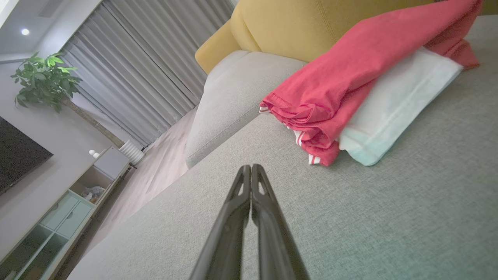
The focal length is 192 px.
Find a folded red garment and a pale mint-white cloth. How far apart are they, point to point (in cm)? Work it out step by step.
Folded red garment: at (350, 73), depth ≈ 18.8 cm
Pale mint-white cloth: at (388, 113), depth ≈ 17.5 cm
Offset in the image plane ≈ 5.1 cm
Depth offset = 18.8 - 17.5 = 1.3 cm
Distance = sqrt(offset in the image plane^2 + depth offset^2) = sqrt(5.1^2 + 1.3^2) = 5.3 cm
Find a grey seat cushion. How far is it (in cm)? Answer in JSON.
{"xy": [171, 220], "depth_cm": 31.0}
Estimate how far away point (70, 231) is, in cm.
172.7
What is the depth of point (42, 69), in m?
2.424
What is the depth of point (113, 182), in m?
2.434
